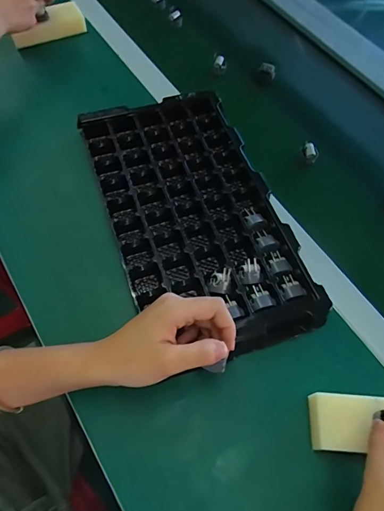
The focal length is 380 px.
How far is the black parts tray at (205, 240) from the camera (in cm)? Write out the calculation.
Opposite edges: (166, 97), (251, 351)
Real size ≈ 33.3 cm
Apparent size = √((251 − 166)² + (351 − 97)²) = 268 px
Depth = focal length × real size ÷ apparent size = 380 × 33.3 ÷ 268 = 47.2 cm
